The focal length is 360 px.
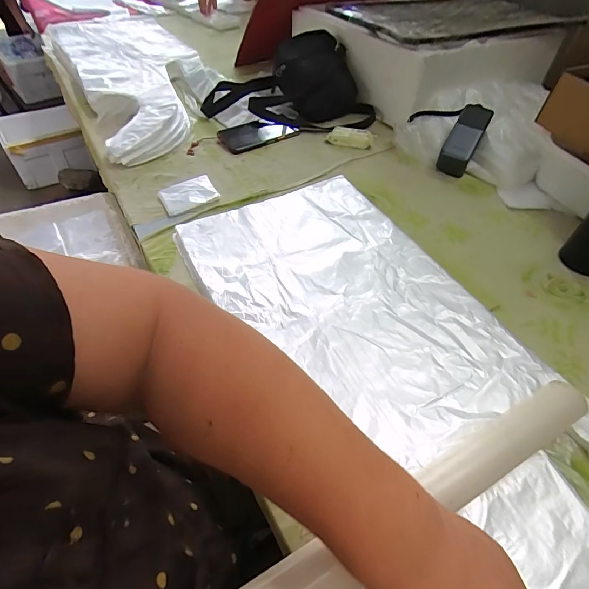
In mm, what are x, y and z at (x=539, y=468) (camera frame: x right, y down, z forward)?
(226, 161, 331)

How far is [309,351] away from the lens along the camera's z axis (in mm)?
412

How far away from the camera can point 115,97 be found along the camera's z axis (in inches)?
30.65

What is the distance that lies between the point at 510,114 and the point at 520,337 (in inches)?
20.59

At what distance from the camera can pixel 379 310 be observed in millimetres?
447

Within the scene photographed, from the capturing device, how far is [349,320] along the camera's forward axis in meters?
0.438

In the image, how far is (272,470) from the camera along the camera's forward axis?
0.685 feet

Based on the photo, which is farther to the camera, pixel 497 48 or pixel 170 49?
pixel 170 49

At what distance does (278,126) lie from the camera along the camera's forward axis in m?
0.781

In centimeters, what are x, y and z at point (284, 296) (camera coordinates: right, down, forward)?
(-1.3, 0.2, 46.7)

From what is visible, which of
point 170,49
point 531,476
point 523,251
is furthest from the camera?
point 170,49

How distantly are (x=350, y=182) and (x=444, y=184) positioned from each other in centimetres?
18.1

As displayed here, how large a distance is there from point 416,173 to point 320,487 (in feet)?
2.017

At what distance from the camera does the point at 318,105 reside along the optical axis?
31.97 inches

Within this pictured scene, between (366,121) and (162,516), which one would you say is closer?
(162,516)

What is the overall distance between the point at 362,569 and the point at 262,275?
356 mm

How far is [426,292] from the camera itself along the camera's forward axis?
474mm

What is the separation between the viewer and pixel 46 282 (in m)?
0.188

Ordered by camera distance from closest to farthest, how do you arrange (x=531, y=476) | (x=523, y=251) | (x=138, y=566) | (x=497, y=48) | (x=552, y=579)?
(x=138, y=566), (x=552, y=579), (x=531, y=476), (x=523, y=251), (x=497, y=48)

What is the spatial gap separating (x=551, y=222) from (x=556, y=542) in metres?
0.487

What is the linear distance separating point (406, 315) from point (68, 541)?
0.385 meters

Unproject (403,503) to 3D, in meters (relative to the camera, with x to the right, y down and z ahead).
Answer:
(0.062, 0.118, 0.202)

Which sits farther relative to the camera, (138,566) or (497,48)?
(497,48)
